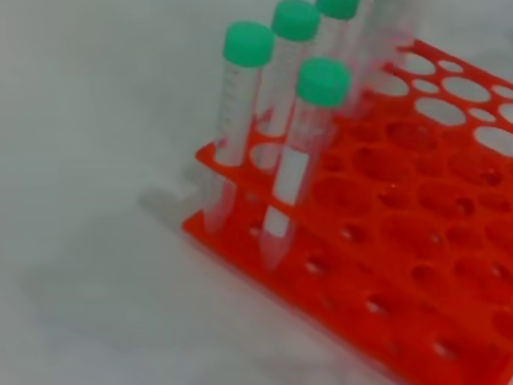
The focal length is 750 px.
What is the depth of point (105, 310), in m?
0.343
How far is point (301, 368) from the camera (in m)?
0.336
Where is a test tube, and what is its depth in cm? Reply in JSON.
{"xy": [249, 41], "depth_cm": 30.8}
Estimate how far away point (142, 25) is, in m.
0.541
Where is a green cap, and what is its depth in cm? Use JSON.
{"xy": [323, 79], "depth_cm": 29.4}
